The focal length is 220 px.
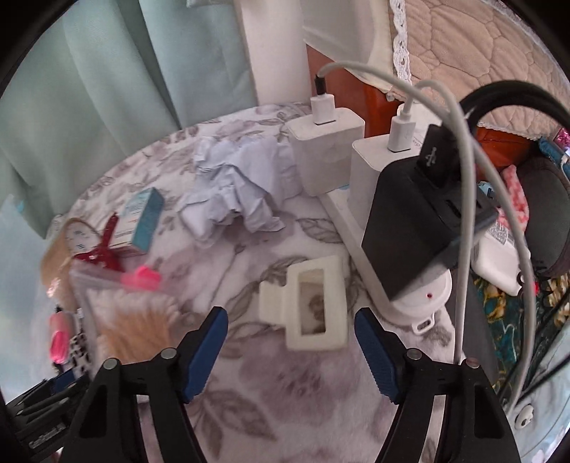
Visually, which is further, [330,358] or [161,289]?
[161,289]

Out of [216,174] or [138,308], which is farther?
[216,174]

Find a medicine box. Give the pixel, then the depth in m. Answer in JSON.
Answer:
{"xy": [143, 220], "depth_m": 0.178}

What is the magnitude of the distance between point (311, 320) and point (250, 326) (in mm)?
40

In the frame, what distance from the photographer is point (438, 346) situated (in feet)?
0.357

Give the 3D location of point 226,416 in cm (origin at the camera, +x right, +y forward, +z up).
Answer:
(-4.1, 10.8, -10.7)

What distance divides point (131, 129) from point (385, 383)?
0.410m

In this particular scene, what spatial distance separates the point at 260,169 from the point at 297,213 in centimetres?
5.5

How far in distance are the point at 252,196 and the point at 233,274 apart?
0.060 metres

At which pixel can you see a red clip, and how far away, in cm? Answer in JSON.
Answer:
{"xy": [103, 253], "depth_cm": 15.9}

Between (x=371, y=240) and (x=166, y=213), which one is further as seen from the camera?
(x=166, y=213)

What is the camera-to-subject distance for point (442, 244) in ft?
0.178

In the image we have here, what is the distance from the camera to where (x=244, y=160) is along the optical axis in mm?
124

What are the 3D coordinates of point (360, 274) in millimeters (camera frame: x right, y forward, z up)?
(48, 141, -16)

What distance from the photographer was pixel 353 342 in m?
0.122

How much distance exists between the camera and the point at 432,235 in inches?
2.25

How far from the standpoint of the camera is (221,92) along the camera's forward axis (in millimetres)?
258

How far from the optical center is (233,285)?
0.504ft

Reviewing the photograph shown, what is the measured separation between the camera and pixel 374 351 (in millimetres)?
81
